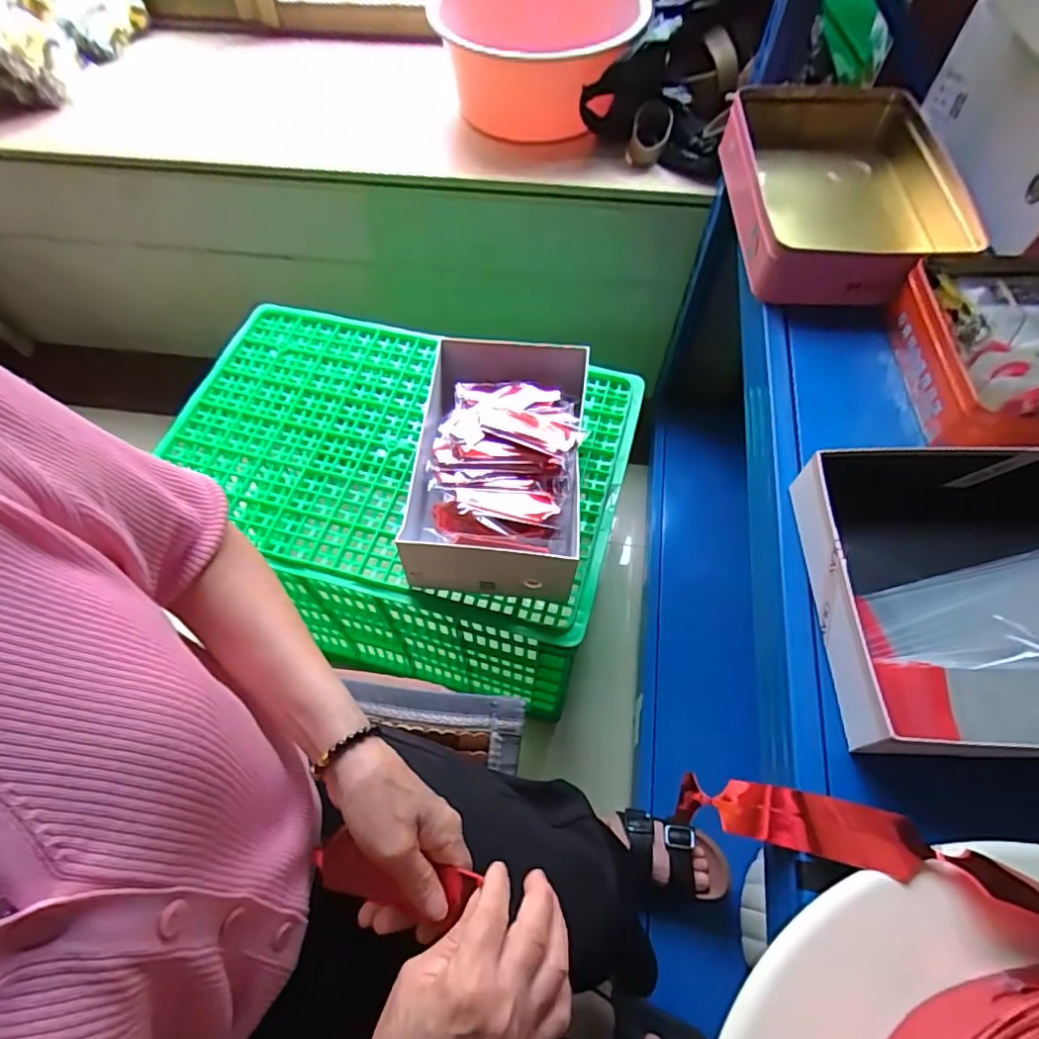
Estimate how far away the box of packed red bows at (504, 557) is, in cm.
72.3
